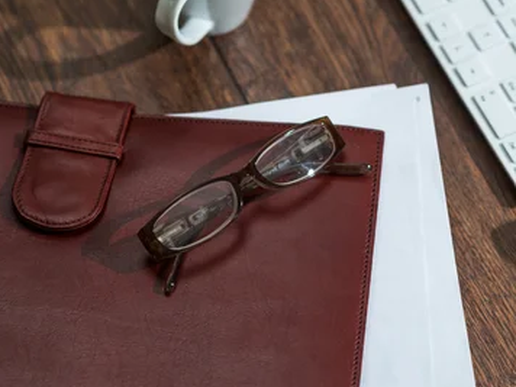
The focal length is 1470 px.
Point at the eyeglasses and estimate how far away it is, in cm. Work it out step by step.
Pixel: (239, 187)
Edge pixels: (147, 248), (338, 132)
Size in pixels = √((338 − 147)² + (248 − 132)²) = 223 px
Actual size ≈ 12.5 cm
Distance from the camera = focal length × actual size ÷ size in pixels = 1470 × 12.5 ÷ 223 = 82.4 cm
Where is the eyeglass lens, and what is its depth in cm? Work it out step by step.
Pixel: (196, 216)
Edge pixels: (158, 241), (234, 192)
Size in pixels = √((234 − 158)² + (241 − 192)²) = 90 px
Actual size ≈ 5.0 cm
Distance from the camera = focal length × actual size ÷ size in pixels = 1470 × 5.0 ÷ 90 = 81.7 cm
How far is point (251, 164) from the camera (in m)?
0.820
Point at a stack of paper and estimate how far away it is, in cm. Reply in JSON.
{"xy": [400, 258], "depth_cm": 83.6}
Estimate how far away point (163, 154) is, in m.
0.839
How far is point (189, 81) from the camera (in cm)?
89.8
